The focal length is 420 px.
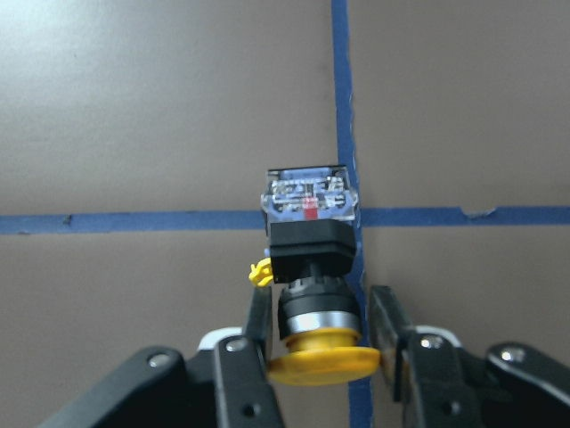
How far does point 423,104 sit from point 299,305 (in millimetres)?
127

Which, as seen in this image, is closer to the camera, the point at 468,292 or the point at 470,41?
the point at 468,292

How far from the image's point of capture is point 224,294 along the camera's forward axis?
17.0cm

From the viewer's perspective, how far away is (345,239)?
14.8 centimetres

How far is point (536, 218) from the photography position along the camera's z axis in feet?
0.608

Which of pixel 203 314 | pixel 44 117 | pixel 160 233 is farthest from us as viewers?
pixel 44 117

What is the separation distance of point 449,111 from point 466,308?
0.315 feet

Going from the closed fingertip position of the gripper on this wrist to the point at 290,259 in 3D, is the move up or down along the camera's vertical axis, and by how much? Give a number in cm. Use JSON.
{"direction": "up", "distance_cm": 2.2}

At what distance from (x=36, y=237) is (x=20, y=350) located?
0.162 ft

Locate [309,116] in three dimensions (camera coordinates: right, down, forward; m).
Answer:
(0.008, -0.048, 0.208)

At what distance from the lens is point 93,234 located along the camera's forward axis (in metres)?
0.189

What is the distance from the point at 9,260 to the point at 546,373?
20.7 cm

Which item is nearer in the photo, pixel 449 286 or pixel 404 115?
pixel 449 286

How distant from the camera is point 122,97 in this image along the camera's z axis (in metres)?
0.216

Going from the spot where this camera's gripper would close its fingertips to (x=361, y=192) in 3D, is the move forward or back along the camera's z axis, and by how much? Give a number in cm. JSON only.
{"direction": "forward", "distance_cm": 3.3}

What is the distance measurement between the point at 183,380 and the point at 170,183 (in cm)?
11.1

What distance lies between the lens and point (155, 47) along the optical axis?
0.227 meters

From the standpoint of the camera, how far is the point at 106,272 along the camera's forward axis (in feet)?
0.598

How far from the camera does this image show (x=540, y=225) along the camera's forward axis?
0.184 meters

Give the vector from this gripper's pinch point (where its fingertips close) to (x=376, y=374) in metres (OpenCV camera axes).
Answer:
(0.021, 0.025, 0.004)

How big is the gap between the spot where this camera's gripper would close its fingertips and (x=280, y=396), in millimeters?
36

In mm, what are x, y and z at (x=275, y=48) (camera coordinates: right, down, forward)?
(-9, -88, 224)

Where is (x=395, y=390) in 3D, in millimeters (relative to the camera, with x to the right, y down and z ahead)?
(30, 51, 120)

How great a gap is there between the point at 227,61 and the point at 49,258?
0.428 feet

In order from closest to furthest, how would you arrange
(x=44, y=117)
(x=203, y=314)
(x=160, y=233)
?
(x=203, y=314) → (x=160, y=233) → (x=44, y=117)

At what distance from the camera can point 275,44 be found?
22.5cm

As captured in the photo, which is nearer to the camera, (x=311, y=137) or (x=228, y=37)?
(x=311, y=137)
